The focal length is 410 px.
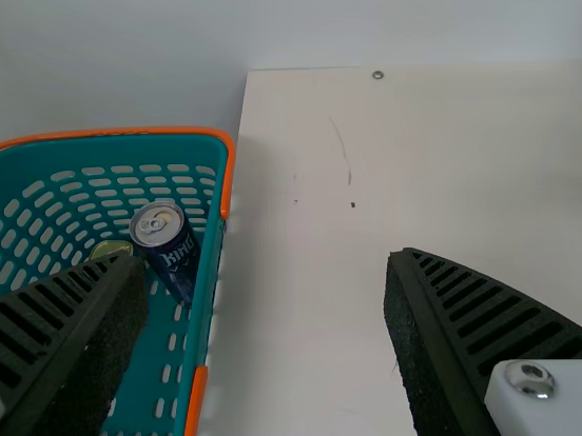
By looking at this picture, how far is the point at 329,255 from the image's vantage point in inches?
15.26

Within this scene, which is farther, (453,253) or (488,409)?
(453,253)

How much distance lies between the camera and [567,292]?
0.35 metres

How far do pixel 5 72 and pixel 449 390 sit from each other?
66.2 cm

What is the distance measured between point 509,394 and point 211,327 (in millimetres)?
316

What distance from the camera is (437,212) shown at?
406mm

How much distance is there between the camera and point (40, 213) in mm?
475

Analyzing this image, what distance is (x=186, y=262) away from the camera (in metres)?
0.42

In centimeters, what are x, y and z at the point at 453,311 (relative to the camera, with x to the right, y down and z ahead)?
(3.6, 2.0, 8.9)

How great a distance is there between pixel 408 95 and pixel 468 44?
0.10 metres

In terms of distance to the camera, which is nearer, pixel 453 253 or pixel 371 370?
pixel 371 370

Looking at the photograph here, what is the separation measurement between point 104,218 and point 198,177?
0.522ft

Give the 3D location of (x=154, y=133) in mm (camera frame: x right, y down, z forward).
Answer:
(-146, -91, 441)

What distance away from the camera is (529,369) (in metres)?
0.07

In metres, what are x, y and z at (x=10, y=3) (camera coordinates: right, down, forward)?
(-0.333, -0.254, 0.488)

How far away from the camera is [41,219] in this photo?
47.7cm

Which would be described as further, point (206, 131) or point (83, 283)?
point (206, 131)

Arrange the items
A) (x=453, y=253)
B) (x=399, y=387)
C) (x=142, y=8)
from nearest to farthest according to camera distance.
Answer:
(x=399, y=387)
(x=453, y=253)
(x=142, y=8)

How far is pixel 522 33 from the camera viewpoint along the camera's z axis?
19.38 inches

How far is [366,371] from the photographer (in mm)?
327

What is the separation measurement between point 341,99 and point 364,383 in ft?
1.09

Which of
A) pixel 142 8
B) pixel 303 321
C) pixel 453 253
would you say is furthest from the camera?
pixel 142 8

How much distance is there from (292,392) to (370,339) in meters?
0.08
